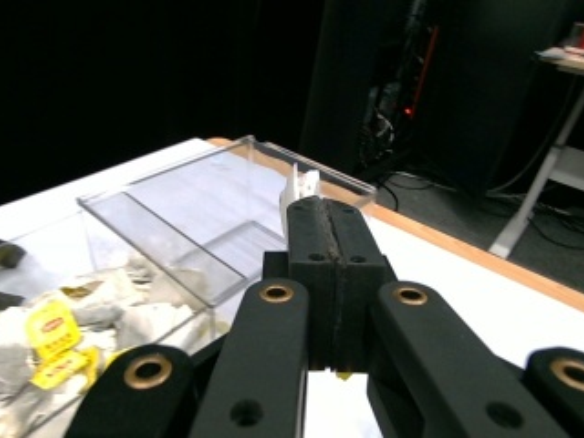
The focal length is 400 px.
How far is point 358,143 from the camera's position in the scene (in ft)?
5.735

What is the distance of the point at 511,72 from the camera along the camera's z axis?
1443 mm

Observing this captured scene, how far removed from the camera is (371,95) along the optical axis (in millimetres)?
1784

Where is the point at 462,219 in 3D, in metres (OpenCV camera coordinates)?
(0.760, 0.004, 1.770)

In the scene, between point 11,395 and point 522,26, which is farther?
point 522,26

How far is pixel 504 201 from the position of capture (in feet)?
6.157

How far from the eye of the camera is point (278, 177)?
41.6 cm

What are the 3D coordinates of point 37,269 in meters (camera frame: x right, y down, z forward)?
(-0.192, 0.038, 0.295)

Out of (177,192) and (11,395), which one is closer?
(11,395)

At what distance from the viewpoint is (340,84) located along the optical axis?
1.482 metres

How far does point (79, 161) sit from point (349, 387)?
123.5 centimetres

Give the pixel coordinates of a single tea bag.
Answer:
(300, 187)

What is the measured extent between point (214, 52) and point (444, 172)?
115.2 cm

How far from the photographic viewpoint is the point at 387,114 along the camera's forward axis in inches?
75.93

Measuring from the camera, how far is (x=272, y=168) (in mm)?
415

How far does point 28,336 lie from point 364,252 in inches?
10.25

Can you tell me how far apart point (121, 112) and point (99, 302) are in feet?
3.932

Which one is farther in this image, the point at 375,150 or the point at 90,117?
the point at 375,150
